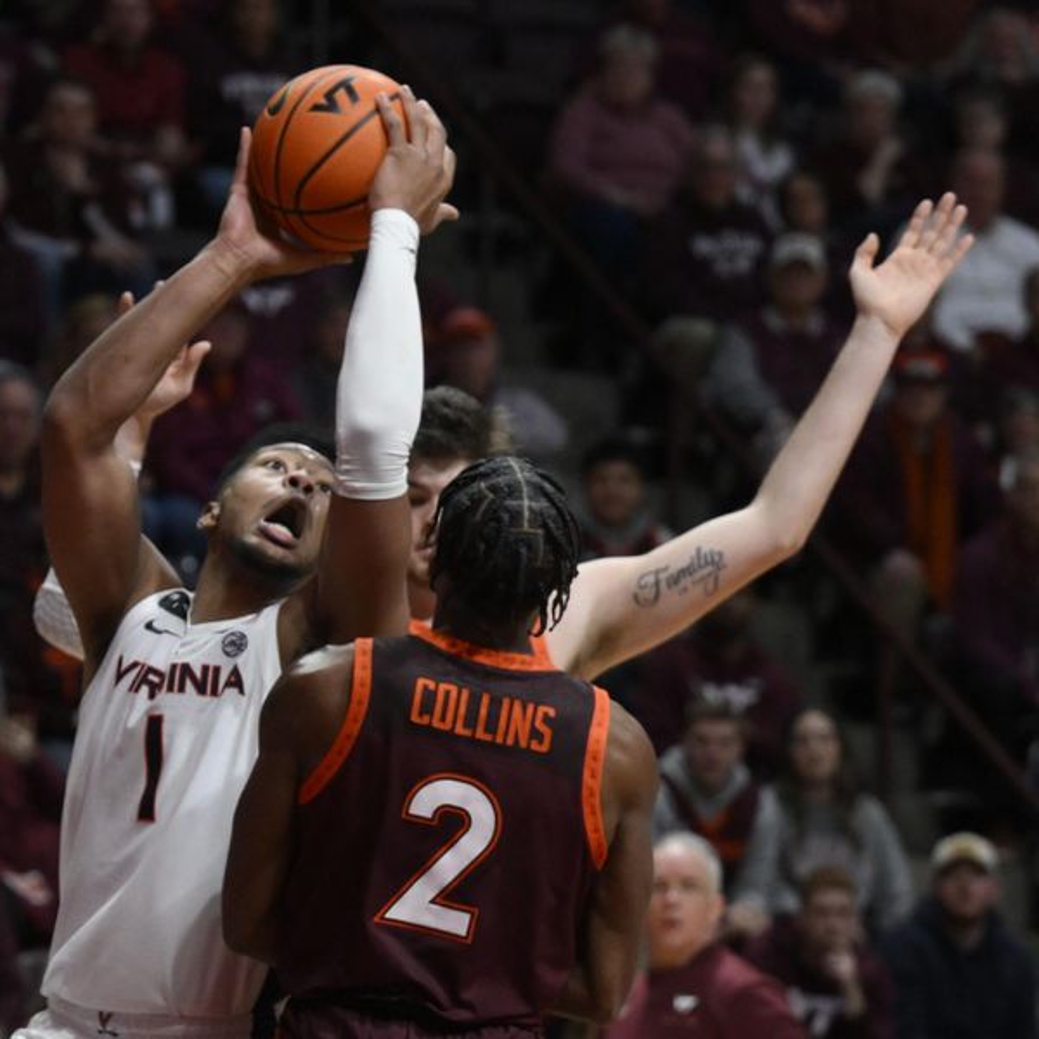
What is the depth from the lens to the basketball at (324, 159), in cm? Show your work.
Opposite edges: (340, 64), (300, 250)
Actual size across the view ≈ 31.5 cm
Size in the image = √((340 - 300)² + (250 - 64)²) = 190 px
Focal length ≈ 4190 px
Depth = focal length · actual size / size in the image = 4190 · 31.5 / 190 = 694.7 cm
